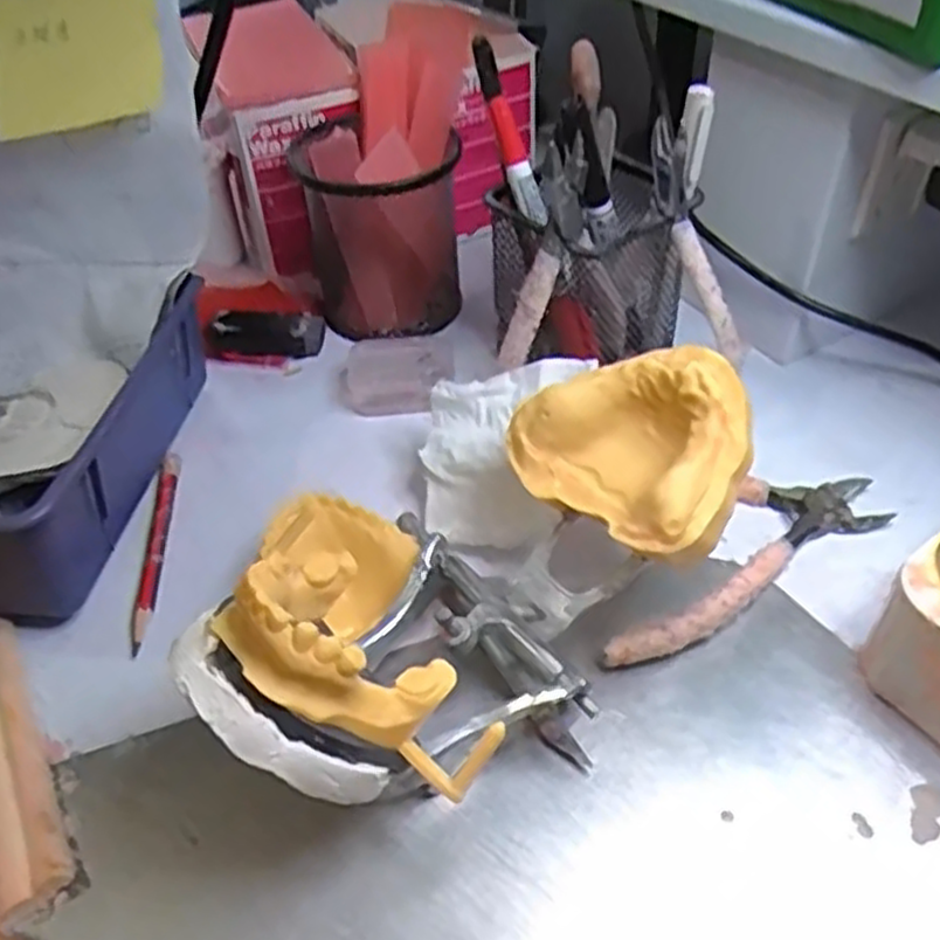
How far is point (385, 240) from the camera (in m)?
0.43
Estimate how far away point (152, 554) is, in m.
0.38
